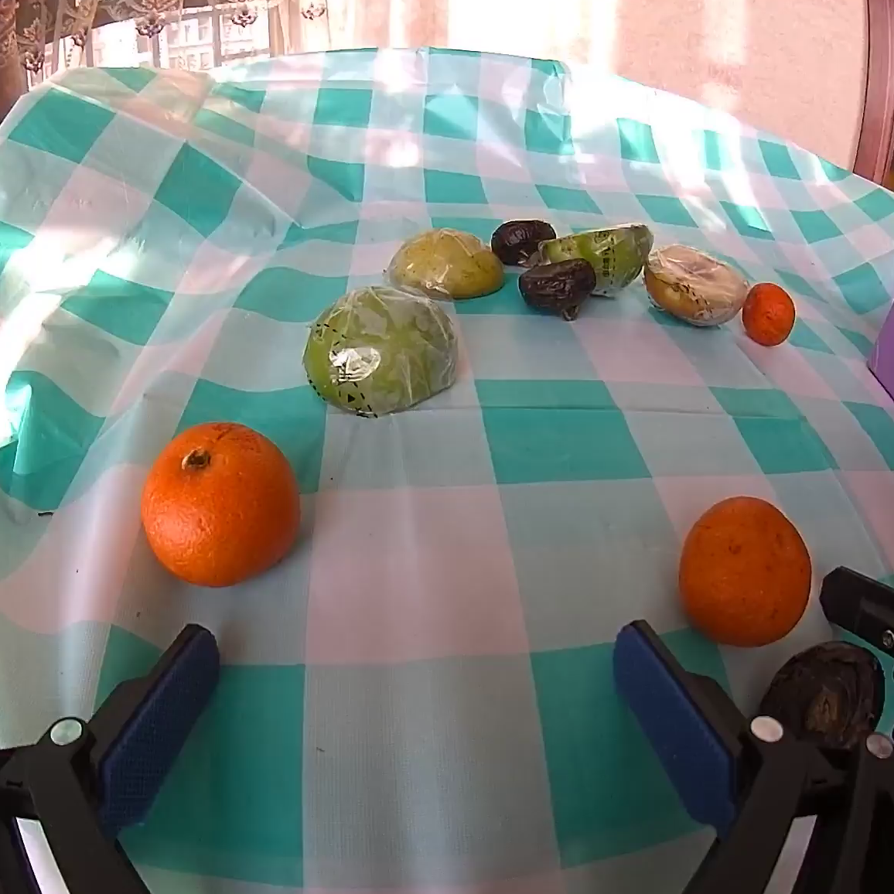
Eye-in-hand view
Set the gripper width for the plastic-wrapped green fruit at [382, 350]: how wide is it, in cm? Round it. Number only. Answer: 6
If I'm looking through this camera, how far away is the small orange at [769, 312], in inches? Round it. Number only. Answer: 8
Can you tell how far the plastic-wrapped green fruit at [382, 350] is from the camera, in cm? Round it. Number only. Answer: 16
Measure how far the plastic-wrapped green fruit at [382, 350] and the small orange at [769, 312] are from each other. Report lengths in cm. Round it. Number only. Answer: 22
